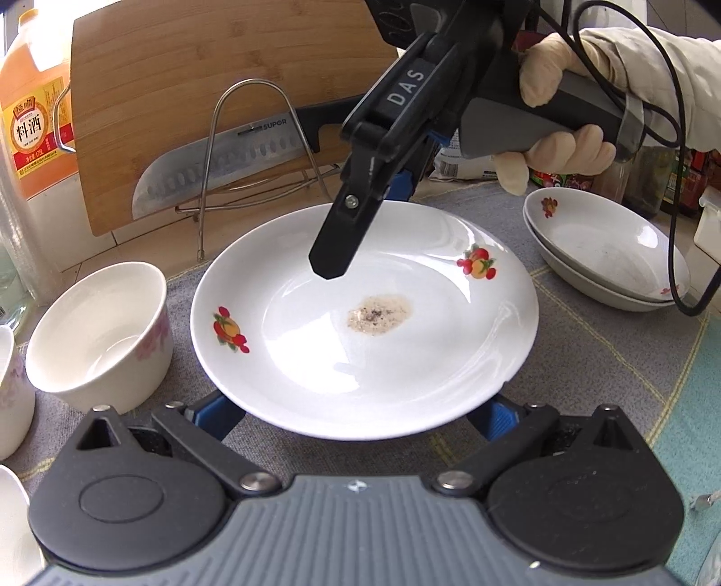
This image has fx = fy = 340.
Q1. what is distance of the knife rack at (214, 129) to the camera
A1. 241 mm

Q2. distance camera the plate at (421, 368)
A2. 154 mm

Q3. what depth is pixel (276, 164) at
A3. 289 mm

Q4. Guess how far pixel (232, 409) is from the lens.
A4. 119 mm

Q5. Guess how far pixel (263, 134) is from the lens.
A5. 269 mm

Q6. Measure the knife rack at (214, 129) to pixel (521, 129), straight line.
A6. 237 mm

